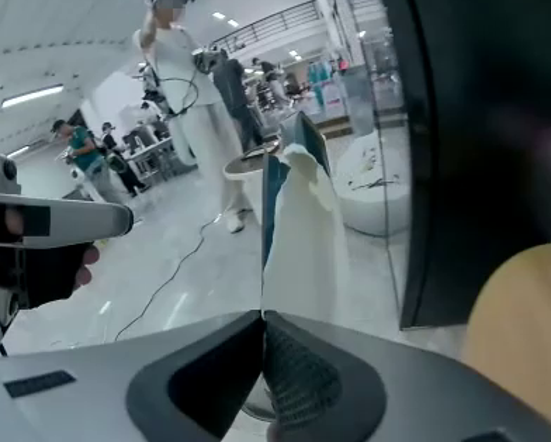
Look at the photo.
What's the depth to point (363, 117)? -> 1.950m
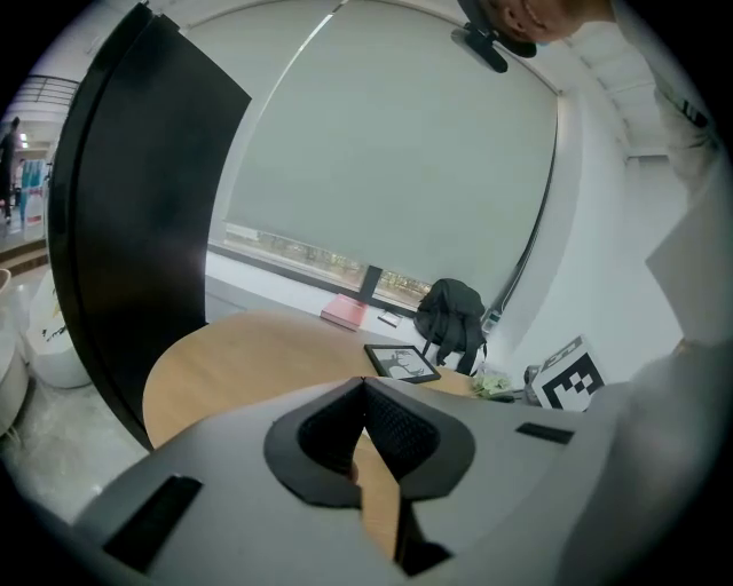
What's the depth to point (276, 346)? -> 0.378m
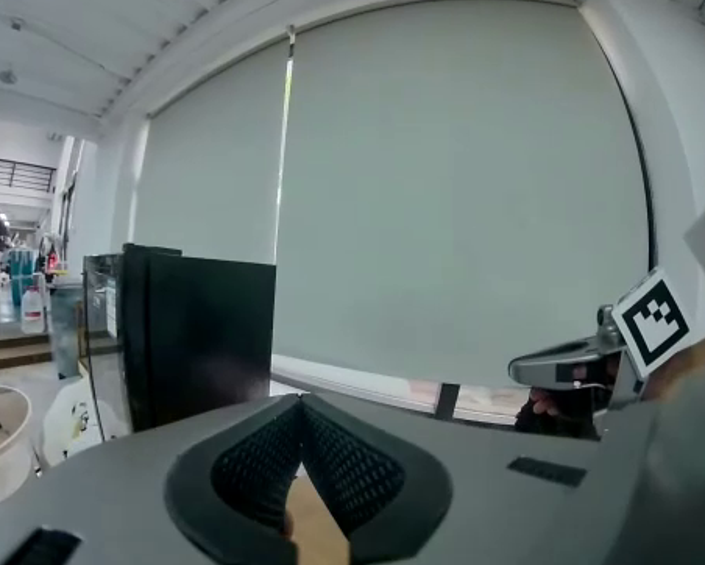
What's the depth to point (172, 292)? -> 0.317m
